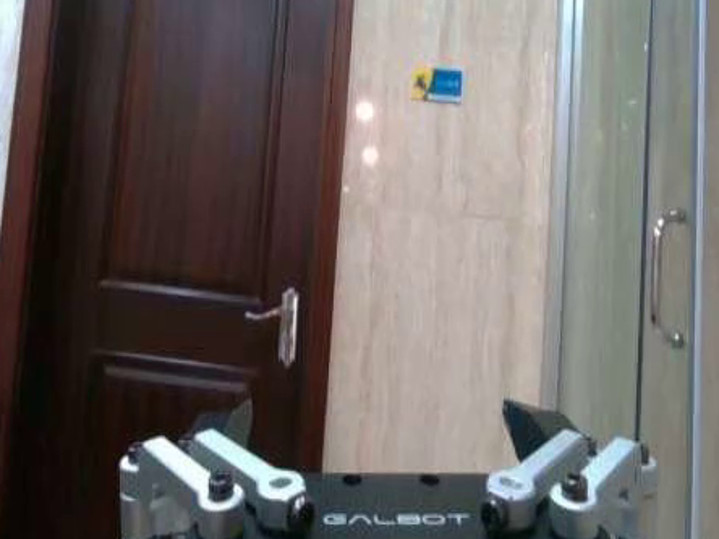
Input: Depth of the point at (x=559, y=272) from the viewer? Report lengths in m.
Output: 1.169 meters.
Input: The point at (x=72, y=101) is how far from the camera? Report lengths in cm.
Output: 132.1 centimeters.
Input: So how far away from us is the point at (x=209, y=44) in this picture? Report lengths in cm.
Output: 134.0 centimeters.
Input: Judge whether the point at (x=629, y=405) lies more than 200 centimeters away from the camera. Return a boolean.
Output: False
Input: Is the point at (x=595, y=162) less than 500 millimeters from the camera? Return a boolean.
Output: False
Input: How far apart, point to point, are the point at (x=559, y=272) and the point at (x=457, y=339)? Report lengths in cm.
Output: 24.9 centimeters.
